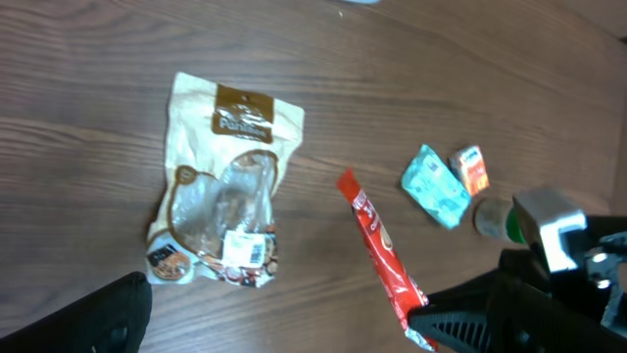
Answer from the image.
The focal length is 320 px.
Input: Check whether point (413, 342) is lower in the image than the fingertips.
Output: Yes.
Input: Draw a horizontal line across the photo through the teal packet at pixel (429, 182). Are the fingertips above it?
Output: No.
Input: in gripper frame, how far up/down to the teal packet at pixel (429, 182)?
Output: The up/down offset of the teal packet at pixel (429, 182) from the tool axis, in the gripper's own frame, is 15.0 cm down.
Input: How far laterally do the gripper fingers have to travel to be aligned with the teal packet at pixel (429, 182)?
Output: Laterally, the teal packet at pixel (429, 182) lies away from the gripper tips by 17.6 cm to the right.
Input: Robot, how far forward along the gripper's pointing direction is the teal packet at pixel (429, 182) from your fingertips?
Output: The along-axis distance from the fingertips to the teal packet at pixel (429, 182) works out to 36.4 cm.
